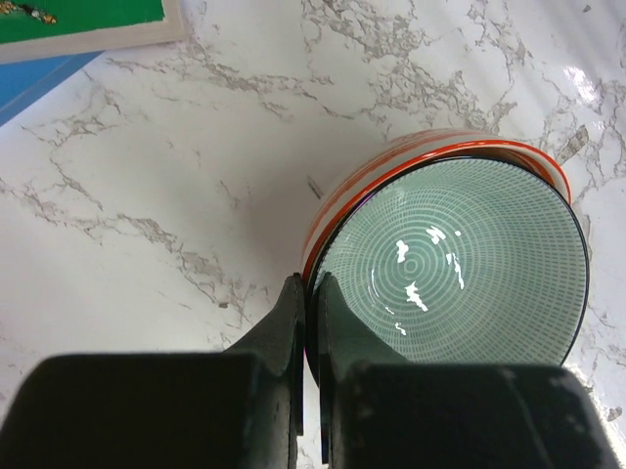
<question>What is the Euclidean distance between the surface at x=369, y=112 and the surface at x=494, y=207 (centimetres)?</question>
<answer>It comes to 9 centimetres.</answer>
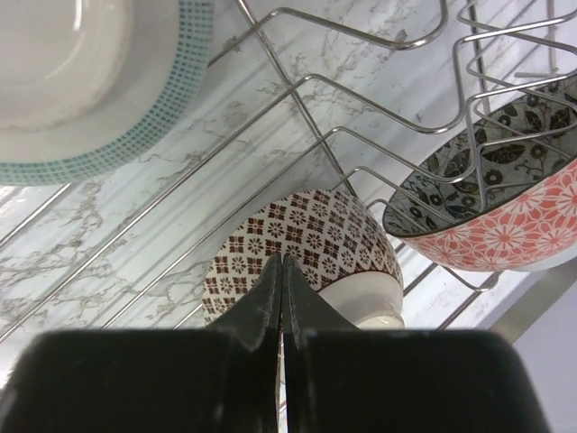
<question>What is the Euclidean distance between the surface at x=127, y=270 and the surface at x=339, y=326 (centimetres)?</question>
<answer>It comes to 15 centimetres.</answer>
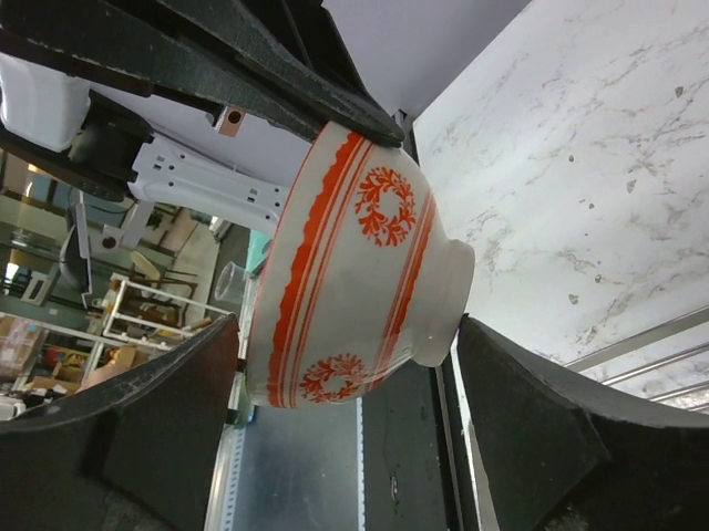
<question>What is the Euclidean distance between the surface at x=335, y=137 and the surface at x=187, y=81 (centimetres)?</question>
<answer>It comes to 5 centimetres.</answer>
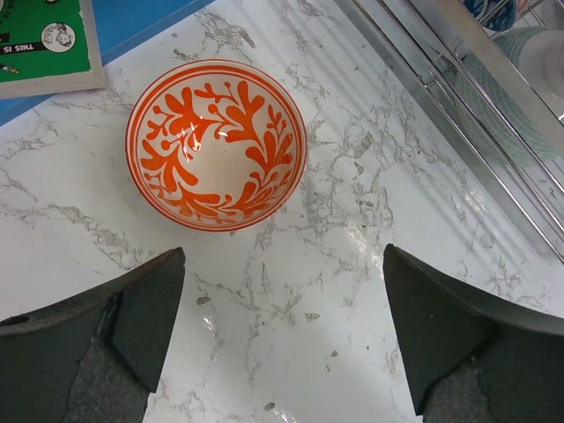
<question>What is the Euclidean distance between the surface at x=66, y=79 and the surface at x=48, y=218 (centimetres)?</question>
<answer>It comes to 10 centimetres.</answer>
